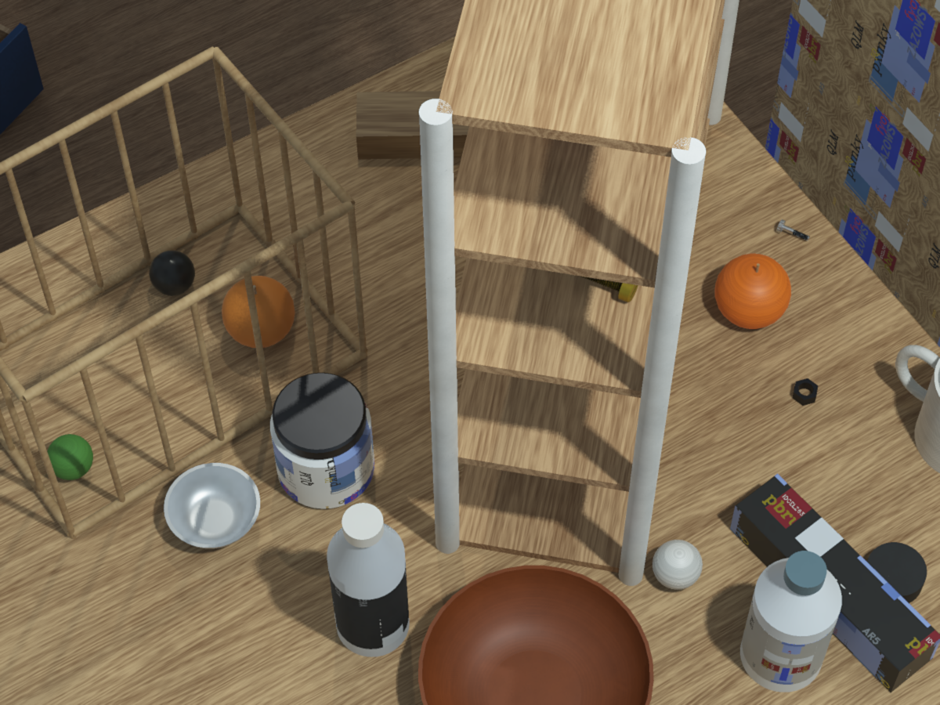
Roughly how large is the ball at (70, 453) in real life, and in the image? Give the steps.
Real size ≈ 3.7 cm
Edges: (63, 434), (79, 477)
Apparent size = √((79 - 63)² + (477 - 434)²) = 46 px
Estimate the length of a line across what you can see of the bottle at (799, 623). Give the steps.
Real size ≈ 6.3 cm
Edges: (750, 609), (832, 632)
Apparent size = √((832 - 750)² + (632 - 609)²) = 85 px
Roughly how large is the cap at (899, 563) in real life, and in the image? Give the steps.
Real size ≈ 4.6 cm
Edges: (880, 545), (922, 586)
Apparent size = √((922 - 880)² + (586 - 545)²) = 59 px
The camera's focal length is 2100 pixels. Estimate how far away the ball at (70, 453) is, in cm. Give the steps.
Distance from the camera = focal length · real size / apparent size = 2100 · 3.7 / 46 = 168.9 cm
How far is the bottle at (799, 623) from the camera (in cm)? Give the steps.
Distance from the camera = focal length · real size / apparent size = 2100 · 6.3 / 85 = 155.6 cm
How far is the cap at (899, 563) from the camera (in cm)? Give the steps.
Distance from the camera = focal length · real size / apparent size = 2100 · 4.6 / 59 = 163.7 cm
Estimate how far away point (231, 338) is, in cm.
182.0
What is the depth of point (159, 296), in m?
1.844
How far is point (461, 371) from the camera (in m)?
1.801
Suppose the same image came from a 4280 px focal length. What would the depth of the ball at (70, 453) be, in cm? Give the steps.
Distance from the camera = focal length · real size / apparent size = 4280 · 3.7 / 46 = 344.3 cm
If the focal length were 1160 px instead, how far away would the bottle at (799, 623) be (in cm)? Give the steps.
Distance from the camera = focal length · real size / apparent size = 1160 · 6.3 / 85 = 86.0 cm
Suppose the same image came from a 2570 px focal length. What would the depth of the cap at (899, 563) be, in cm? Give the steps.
Distance from the camera = focal length · real size / apparent size = 2570 · 4.6 / 59 = 200.4 cm
